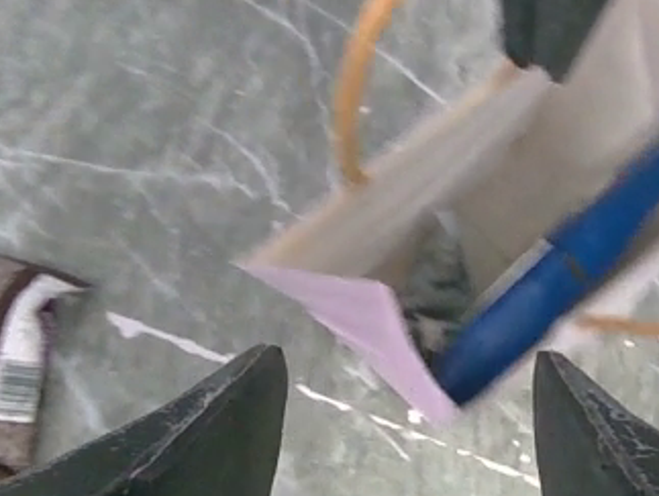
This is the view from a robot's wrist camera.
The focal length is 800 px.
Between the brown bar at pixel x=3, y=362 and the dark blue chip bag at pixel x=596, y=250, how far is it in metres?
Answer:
0.314 metres.
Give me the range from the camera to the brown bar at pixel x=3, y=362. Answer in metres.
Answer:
0.427 metres.
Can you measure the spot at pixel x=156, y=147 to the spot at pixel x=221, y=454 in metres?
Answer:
0.386 metres.
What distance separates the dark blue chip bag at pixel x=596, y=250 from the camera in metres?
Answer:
0.241 metres.
